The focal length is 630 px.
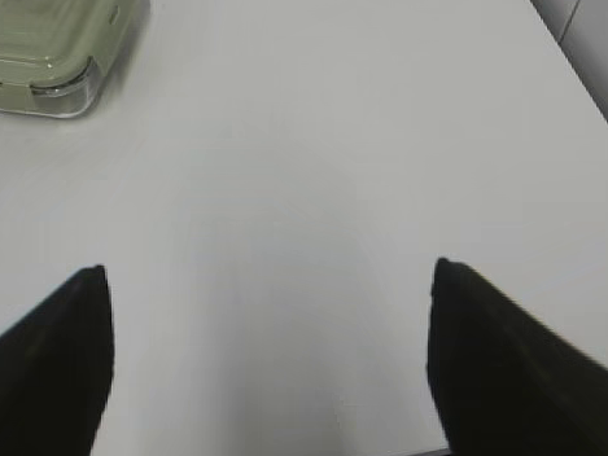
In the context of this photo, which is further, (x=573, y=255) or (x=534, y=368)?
(x=573, y=255)

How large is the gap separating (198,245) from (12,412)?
0.972 feet

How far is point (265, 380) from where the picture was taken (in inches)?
13.11

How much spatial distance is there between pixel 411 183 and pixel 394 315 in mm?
91

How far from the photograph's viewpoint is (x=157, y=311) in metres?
0.351

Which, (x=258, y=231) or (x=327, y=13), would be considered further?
(x=327, y=13)

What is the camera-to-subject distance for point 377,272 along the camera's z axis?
367 millimetres

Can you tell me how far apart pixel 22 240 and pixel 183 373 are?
0.129 meters

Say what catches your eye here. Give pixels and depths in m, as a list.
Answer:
- lunch box (40, 23): 0.392 m

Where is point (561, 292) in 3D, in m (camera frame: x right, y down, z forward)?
(0.142, 0.035, 0.364)

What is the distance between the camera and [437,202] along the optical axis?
39.3 centimetres

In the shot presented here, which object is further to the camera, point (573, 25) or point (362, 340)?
point (573, 25)

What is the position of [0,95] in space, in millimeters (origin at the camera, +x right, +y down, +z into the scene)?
(-187, -82, 381)

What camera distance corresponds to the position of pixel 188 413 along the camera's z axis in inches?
12.73

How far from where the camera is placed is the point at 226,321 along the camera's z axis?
349 mm

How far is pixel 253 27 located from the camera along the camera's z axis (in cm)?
47.4

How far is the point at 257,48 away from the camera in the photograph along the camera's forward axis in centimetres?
46.2

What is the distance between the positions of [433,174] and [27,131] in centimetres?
26.8
